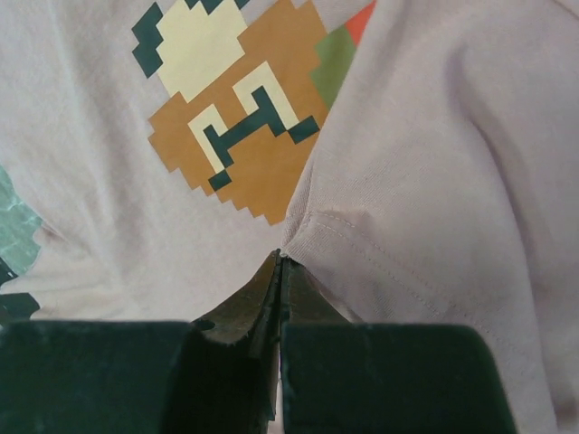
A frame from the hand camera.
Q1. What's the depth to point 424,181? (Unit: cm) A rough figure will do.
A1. Looks like 12 centimetres.

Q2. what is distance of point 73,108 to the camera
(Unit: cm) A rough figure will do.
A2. I'd estimate 20 centimetres.

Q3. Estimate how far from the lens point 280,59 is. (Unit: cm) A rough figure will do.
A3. Somewhere near 14 centimetres.

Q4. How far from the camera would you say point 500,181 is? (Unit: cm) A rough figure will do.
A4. Roughly 12 centimetres from the viewpoint.

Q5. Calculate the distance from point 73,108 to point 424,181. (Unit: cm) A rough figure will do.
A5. Somewhere around 20 centimetres.

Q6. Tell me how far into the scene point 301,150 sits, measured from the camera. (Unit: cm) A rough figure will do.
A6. Maybe 15 centimetres.

